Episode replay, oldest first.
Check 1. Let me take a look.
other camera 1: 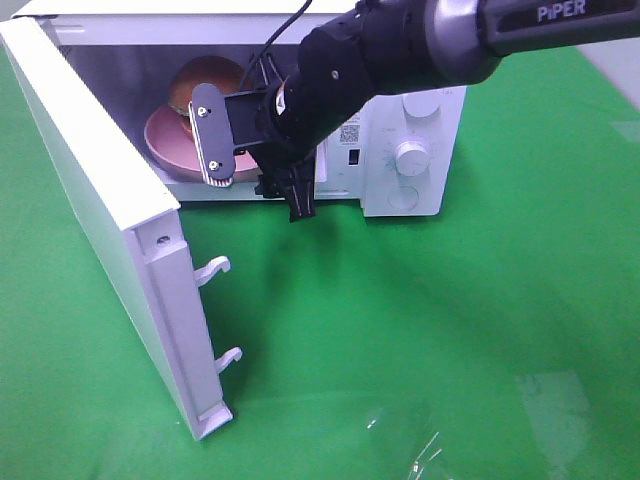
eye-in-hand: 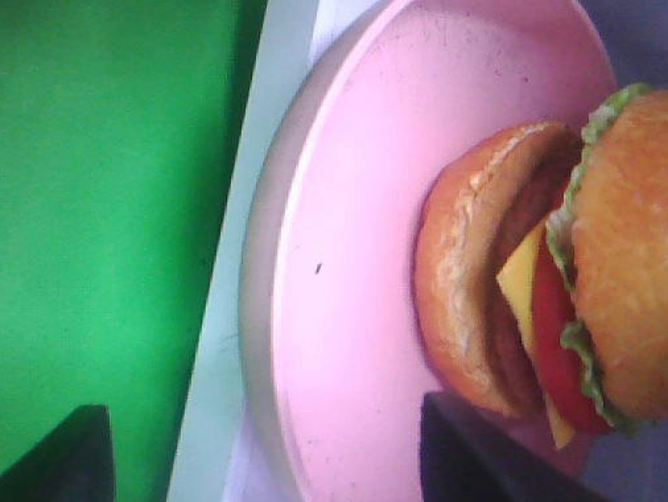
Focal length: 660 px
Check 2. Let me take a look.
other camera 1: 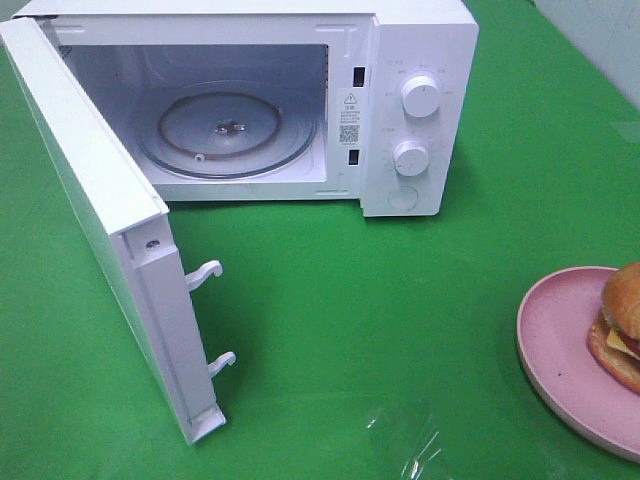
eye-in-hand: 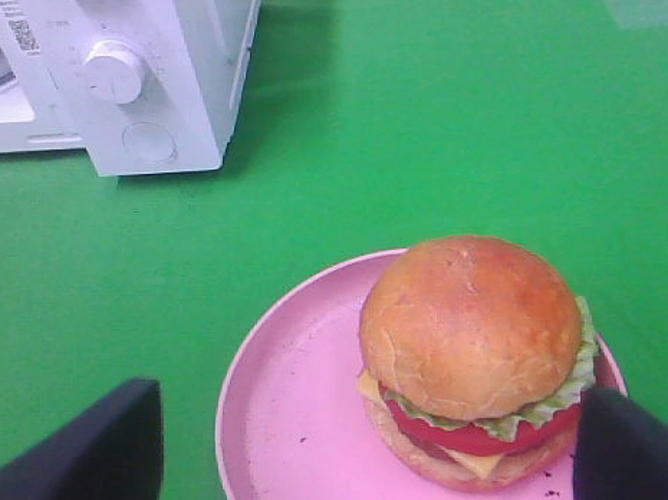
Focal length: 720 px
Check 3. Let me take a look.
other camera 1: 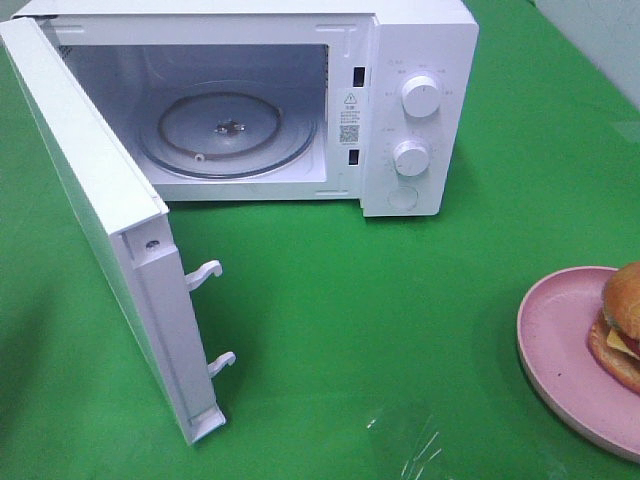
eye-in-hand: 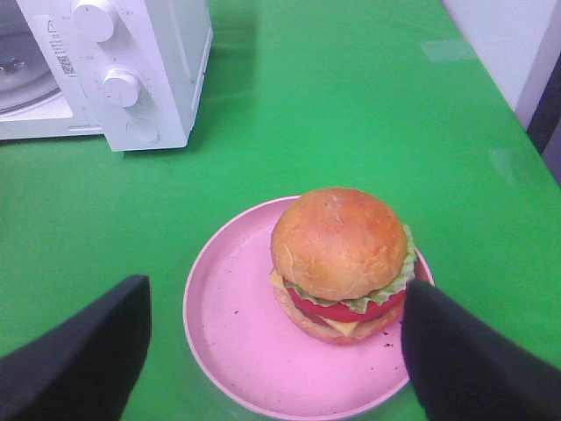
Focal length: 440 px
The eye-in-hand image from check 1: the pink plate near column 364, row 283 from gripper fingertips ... 0.11 m.
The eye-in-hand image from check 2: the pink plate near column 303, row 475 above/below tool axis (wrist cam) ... Down by 0.18 m.
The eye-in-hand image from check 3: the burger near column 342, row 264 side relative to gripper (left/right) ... Right.
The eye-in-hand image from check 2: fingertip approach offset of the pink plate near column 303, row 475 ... 0.21 m.
